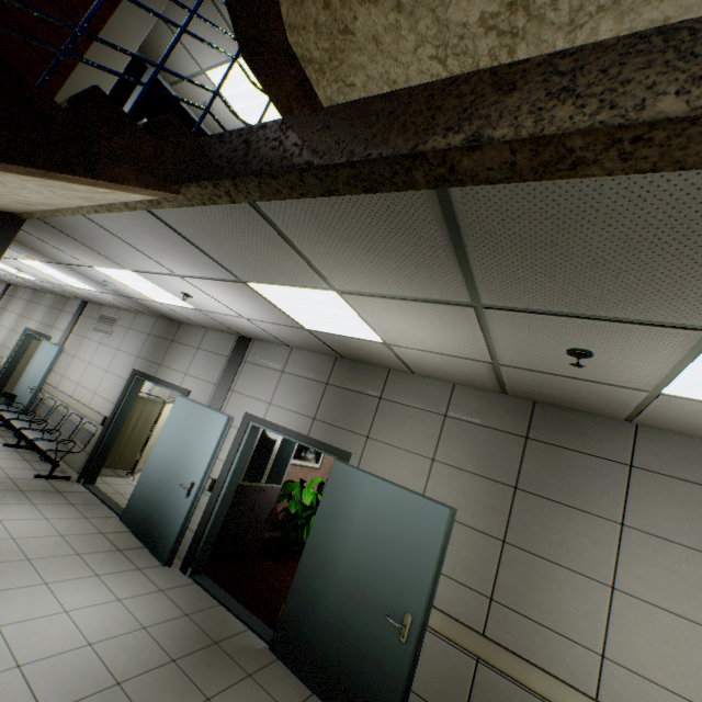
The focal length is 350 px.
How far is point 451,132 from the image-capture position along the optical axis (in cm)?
102

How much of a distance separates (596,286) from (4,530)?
624 cm

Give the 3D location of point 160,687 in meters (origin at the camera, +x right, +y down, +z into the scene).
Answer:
(-1.54, 2.71, 2.83)

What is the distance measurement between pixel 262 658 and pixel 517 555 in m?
2.75

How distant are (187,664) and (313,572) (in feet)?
4.29

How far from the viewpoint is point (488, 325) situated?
221 cm

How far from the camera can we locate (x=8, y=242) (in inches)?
127

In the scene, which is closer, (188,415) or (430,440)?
(430,440)

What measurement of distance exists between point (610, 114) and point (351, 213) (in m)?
0.99

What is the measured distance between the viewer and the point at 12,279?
993 centimetres

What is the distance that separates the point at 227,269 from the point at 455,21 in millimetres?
2382

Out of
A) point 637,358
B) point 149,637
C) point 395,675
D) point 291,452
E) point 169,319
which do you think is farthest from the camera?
point 169,319

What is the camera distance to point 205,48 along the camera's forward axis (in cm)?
506

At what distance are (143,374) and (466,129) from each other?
23.4ft

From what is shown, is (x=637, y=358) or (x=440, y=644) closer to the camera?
(x=637, y=358)

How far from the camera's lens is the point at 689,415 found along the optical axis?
2.47m

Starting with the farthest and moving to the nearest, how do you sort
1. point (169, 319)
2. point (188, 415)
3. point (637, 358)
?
point (169, 319) > point (188, 415) > point (637, 358)

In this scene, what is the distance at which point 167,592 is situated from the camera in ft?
13.4

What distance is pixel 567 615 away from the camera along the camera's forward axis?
2842 millimetres

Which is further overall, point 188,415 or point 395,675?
point 188,415

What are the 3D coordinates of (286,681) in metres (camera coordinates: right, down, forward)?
(-0.62, 3.18, 3.38)

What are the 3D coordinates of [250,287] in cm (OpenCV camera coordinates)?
(-91, -57, 319)

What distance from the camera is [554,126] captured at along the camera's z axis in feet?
2.86
